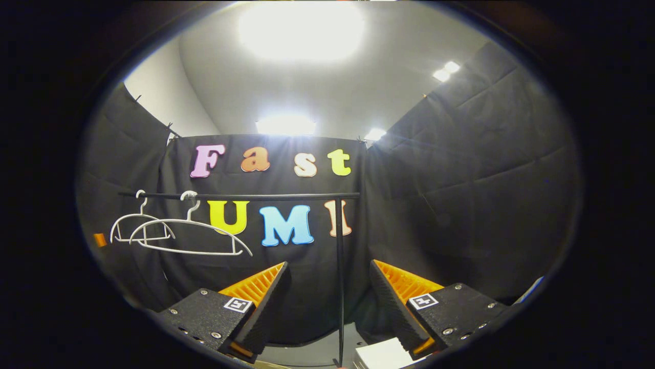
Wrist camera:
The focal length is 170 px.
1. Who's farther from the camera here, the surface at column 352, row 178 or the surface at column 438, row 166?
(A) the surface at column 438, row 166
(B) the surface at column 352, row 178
(B)
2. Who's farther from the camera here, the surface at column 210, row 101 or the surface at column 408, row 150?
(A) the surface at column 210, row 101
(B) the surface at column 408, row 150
(A)
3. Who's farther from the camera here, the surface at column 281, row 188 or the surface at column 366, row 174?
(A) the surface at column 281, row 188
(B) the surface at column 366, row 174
(B)
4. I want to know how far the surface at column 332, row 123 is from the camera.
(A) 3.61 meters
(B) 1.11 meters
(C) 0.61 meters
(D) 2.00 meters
(A)
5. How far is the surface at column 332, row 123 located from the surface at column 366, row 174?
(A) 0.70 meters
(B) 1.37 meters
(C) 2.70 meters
(C)
